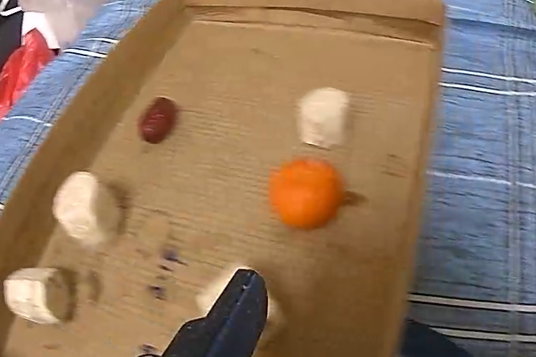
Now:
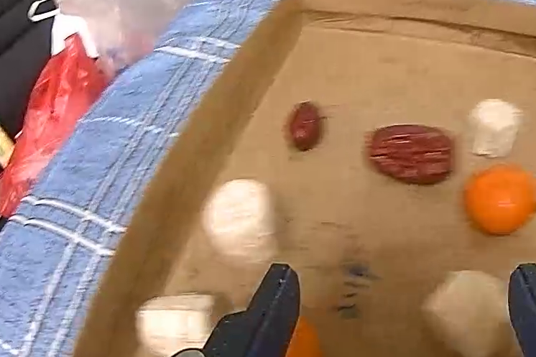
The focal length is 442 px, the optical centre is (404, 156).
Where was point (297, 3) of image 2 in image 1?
[179, 0]
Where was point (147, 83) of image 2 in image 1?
[54, 84]
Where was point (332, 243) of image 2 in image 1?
[157, 230]
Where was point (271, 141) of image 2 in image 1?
[128, 135]
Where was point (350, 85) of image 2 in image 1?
[212, 78]
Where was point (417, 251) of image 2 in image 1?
[224, 240]
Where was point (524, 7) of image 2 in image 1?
out of view
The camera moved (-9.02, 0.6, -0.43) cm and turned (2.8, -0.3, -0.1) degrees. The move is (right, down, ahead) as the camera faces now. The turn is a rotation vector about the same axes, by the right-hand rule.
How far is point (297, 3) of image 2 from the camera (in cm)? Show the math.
Same point in image 1: (179, 0)
Lens distortion: too large to triangulate
Estimated depth: about 30.2 cm
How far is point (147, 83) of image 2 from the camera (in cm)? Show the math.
Same point in image 1: (54, 84)
Lens distortion: too large to triangulate
Estimated depth: about 26.2 cm
